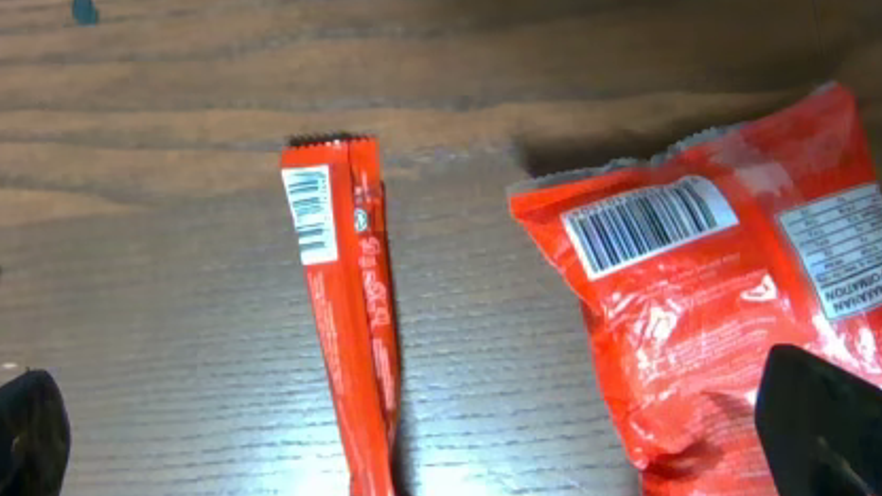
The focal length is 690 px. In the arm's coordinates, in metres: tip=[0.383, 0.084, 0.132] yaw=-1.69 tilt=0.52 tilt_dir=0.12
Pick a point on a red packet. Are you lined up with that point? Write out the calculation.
Red packet: at (719, 244)
Where the gripper would land: (451, 303)
Offset right in the image ≈ 0.076 m
Offset up in the image ≈ 0.022 m
Image right, in the arm's axes = (cos(yaw), sin(yaw)) = (cos(-1.69), sin(-1.69)) = (-0.119, -0.993)
Image up, in the arm's axes = (-sin(yaw), cos(yaw)) = (0.993, -0.119)
Move = offset right × image right + offset up × image up = 0.076 × (-0.119, -0.993) + 0.022 × (0.993, -0.119) = (0.013, -0.078) m
Target = tip + move = (0.383, 0.084) + (0.013, -0.078) = (0.396, 0.006) m
Length of the move = √(0.013² + (-0.078)²) = 0.079 m
Lined up (within 0.02 m)? 0.079 ≥ 0.02, so no
